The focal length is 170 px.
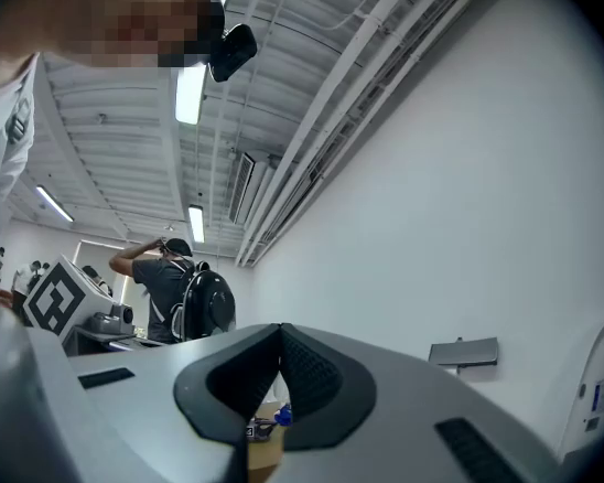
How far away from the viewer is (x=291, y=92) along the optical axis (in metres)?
1.13

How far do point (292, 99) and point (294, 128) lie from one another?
287 mm

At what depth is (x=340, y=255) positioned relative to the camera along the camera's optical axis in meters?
1.32

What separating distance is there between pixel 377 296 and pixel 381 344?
27.4 centimetres

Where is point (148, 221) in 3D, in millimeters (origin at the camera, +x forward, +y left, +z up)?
(2420, 2902, 394)

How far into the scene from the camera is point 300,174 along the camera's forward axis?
1.57 m

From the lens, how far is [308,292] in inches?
64.10

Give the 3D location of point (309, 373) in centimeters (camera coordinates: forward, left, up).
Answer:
(7.4, -0.5, -6.8)

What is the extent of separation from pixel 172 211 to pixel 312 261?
2.46 meters

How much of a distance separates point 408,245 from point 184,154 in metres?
2.29

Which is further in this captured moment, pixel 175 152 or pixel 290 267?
pixel 290 267

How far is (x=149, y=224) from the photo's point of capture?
8.276 ft

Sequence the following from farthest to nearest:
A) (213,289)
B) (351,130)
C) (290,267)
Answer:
(290,267)
(351,130)
(213,289)

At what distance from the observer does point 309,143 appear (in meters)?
1.53

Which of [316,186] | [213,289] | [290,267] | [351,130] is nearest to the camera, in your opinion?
[213,289]

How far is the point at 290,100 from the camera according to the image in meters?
1.21

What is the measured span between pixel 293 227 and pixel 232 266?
2.35m

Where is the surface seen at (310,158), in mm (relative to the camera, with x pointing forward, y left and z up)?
(1382, -81, 729)

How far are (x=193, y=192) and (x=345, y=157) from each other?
6.851 ft

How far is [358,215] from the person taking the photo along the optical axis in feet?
3.98

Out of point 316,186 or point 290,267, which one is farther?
point 290,267

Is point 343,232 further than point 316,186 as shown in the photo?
No

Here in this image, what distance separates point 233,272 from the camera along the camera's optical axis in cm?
376.9
